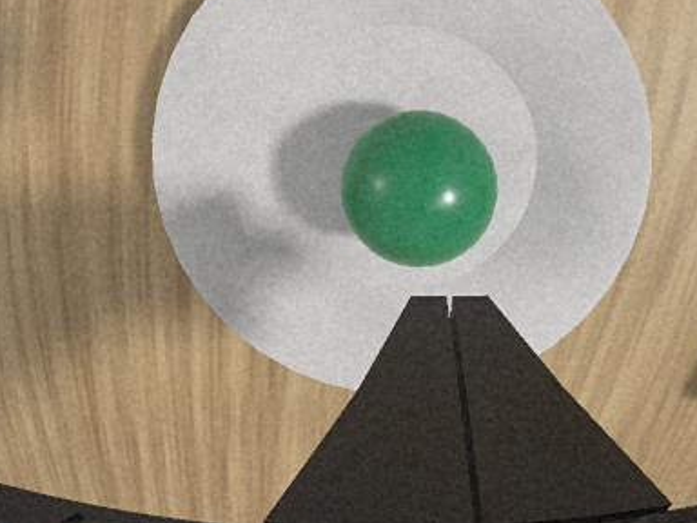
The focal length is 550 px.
- Is the plate at 371,55 nearer the camera than the ball at 418,187 is?
[1] Yes [2] No
- 2
- How far back from the lens is the spot at pixel 22,180?
[1] 11.2 inches [2] 7.3 inches
- 2
- Assess if the spot at pixel 414,198 is at a larger distance from the camera than the spot at pixel 160,35.
[1] No [2] Yes
- 1
- Tell me if the spot at pixel 692,240 is nearer to the camera than 13 inches.
[1] Yes [2] No
- 1
